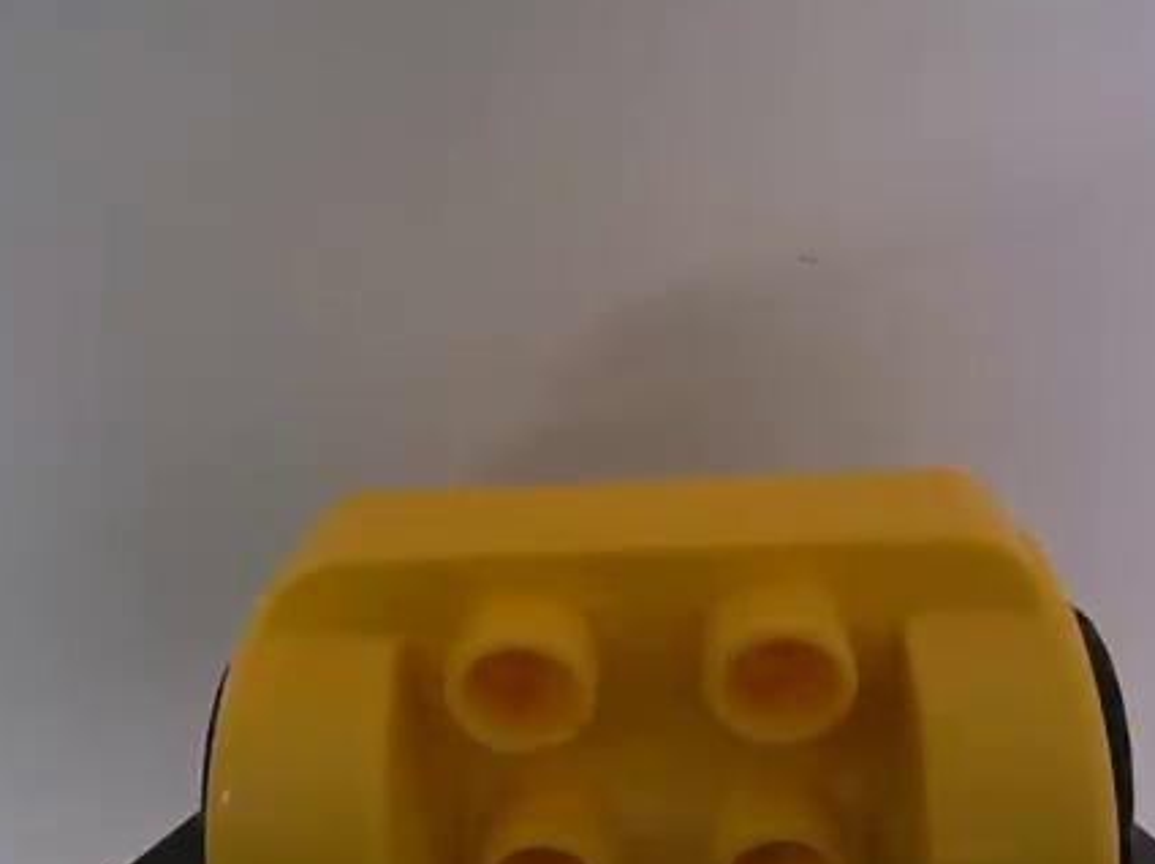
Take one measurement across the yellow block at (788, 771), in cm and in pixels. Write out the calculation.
Physical size ≈ 5.3 cm
Edge pixels: (210, 771), (1110, 771)
Size in the image = 1110 − 210 = 900 px
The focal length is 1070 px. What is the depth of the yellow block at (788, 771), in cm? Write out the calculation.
Distance = focal length × physical size / size in the image = 1070 × 5.3 / 900 = 6.3 cm
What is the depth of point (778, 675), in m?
0.064
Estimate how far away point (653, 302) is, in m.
0.101
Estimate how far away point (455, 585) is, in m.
0.065
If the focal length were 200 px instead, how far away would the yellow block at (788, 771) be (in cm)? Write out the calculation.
Distance = focal length × physical size / size in the image = 200 × 5.3 / 900 = 1.2 cm
